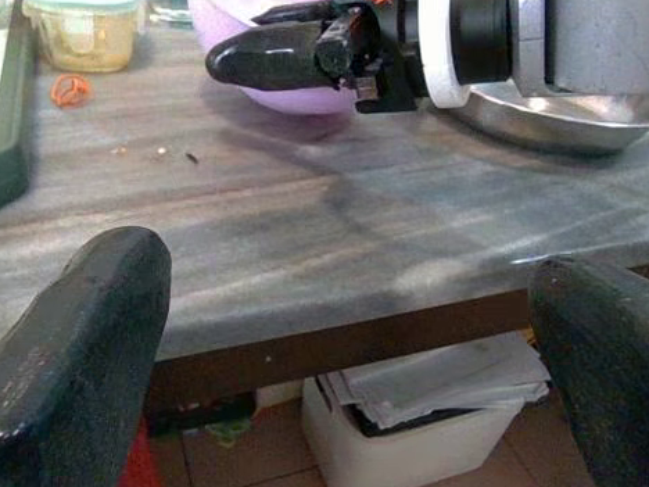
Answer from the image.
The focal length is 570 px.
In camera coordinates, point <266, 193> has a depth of 23.6 centimetres.
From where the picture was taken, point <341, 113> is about 31.1 centimetres away.
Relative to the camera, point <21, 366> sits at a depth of 6.0 centimetres.
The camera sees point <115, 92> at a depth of 30.1 centimetres.
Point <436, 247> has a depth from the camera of 22.1 centimetres.
